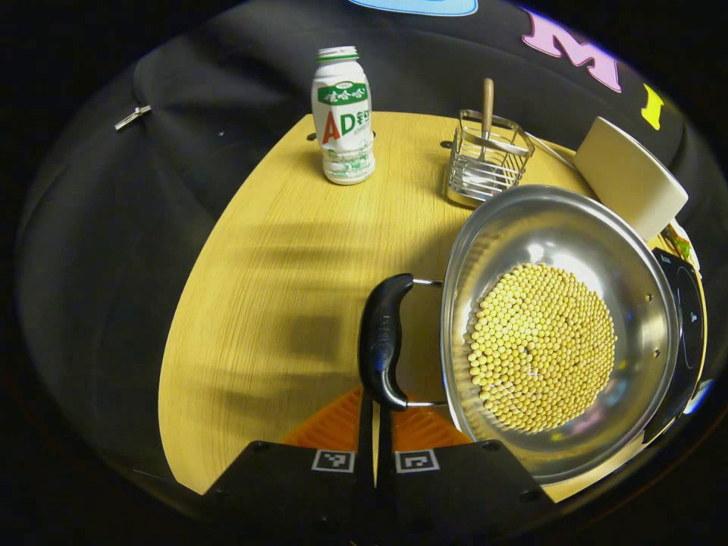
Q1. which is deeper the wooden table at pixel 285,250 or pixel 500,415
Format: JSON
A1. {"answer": "wooden table at pixel 285,250"}

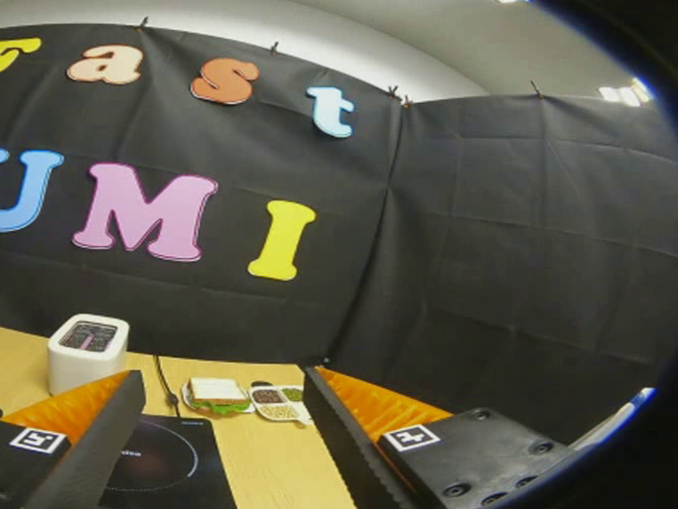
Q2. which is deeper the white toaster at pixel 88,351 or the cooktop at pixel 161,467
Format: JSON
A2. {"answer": "white toaster"}

